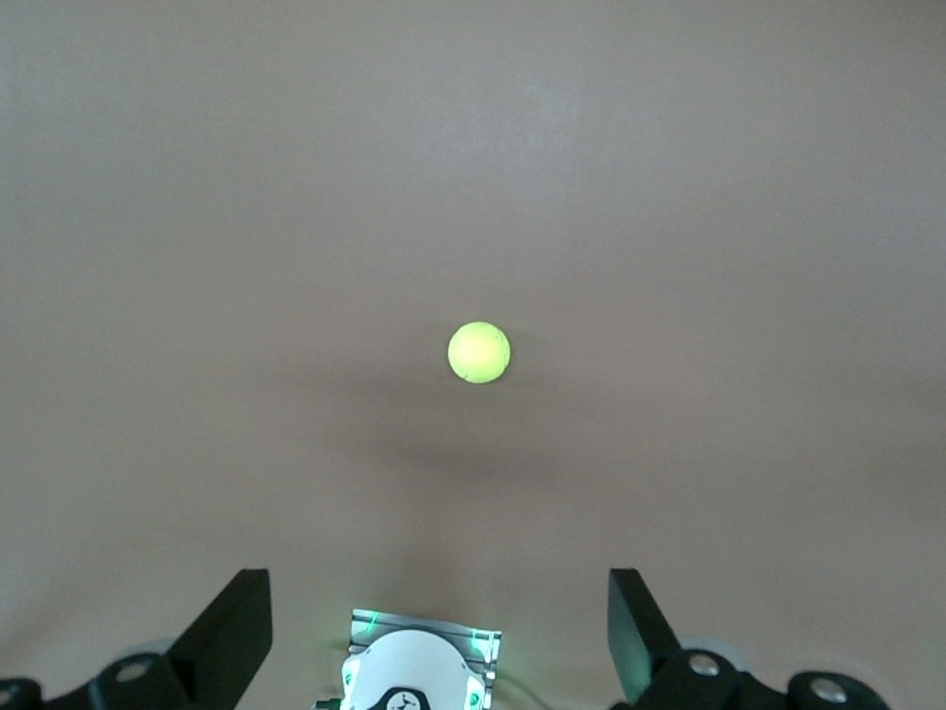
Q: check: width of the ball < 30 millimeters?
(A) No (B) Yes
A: A
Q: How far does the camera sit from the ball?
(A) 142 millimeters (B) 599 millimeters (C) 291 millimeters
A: B
